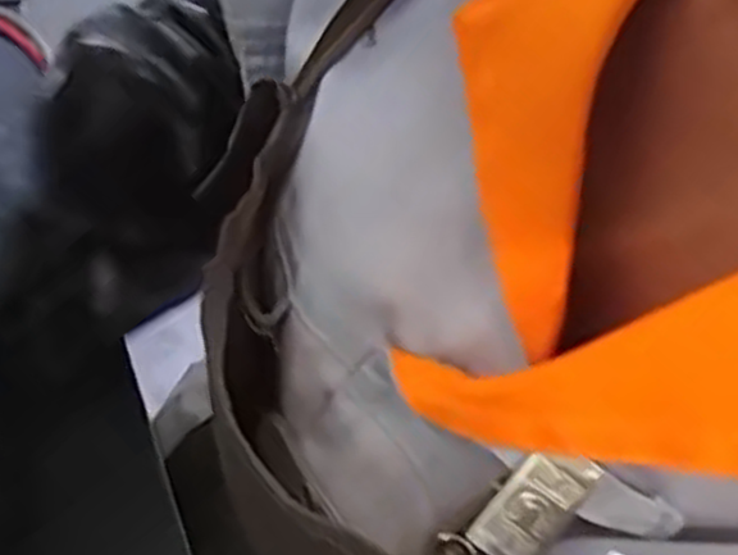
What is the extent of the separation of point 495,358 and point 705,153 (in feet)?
0.182

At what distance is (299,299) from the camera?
0.223 m

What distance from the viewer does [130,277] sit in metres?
0.337

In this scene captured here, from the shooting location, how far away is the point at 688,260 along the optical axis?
0.185 meters

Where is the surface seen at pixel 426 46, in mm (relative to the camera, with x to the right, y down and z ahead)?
(12, -51, 214)

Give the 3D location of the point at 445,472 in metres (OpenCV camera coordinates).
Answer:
(0.016, 0.041, 0.207)

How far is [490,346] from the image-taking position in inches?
7.90

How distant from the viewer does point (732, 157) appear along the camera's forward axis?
174 millimetres

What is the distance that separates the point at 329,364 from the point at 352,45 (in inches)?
3.03

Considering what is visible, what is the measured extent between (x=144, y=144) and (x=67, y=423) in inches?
4.10

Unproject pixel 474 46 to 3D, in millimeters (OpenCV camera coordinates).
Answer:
(21, -46, 193)

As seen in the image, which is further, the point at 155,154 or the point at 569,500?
the point at 155,154

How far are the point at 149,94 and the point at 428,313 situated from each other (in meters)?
0.177

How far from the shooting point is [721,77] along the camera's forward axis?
0.560 ft

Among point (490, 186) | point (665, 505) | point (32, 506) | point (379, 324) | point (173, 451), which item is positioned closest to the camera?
point (665, 505)

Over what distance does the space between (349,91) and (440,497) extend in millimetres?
96

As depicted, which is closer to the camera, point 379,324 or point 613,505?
point 613,505

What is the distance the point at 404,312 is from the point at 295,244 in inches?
1.33

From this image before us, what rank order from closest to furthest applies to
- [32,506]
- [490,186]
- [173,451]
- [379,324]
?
[490,186], [379,324], [32,506], [173,451]

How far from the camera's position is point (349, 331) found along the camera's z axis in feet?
0.714

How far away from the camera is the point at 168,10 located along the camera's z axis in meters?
0.360

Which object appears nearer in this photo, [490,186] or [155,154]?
[490,186]

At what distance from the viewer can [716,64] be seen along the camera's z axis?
171 mm
